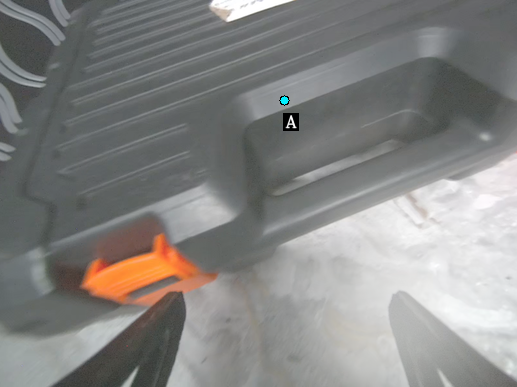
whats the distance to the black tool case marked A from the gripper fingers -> 3.5 inches
